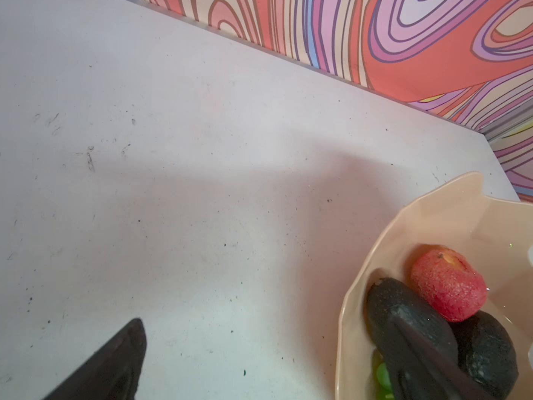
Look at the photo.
Question: Which way should I jog the tool to line it up with the red fruit, left or right?
Answer: right

Question: Which way should I jog the tool to line it up with the bowl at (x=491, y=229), left or right?
Answer: right

Question: Which way should I jog the tool to line it up with the dark bumpy avocado at (x=393, y=301), left or right?
Answer: right

Question: How far past the fingertips, in the pointing direction, is the red fruit? (Unit: millimeters) Leave out the unit.
Answer: 96

Question: If the hand keeps moving straight where it points, how far until the fingertips are level with the bowl? (Unit: millimeters) Leave out the unit.
Answer: 137

